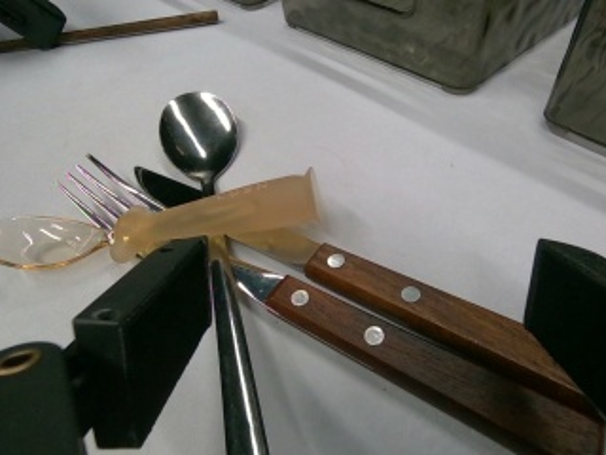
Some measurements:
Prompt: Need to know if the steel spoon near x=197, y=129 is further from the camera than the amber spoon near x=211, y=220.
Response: Yes.

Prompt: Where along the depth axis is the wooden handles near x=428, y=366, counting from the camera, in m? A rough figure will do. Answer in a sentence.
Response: The wooden handles near x=428, y=366 sits 0.11 m from the camera.

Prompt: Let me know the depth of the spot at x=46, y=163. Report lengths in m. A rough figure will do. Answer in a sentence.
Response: The camera sees the spot at x=46, y=163 at a depth of 0.22 m.

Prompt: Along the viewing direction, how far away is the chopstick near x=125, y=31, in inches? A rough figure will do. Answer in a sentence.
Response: Looking through the camera, the chopstick near x=125, y=31 is about 12 in away.

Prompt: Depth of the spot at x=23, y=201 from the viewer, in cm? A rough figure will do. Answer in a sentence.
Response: The estimated depth of the spot at x=23, y=201 from the camera is 20 cm.

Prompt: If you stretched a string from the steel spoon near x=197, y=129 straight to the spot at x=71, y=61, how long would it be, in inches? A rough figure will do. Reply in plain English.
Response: Straight-line distance, the steel spoon near x=197, y=129 to the spot at x=71, y=61: 6 in.

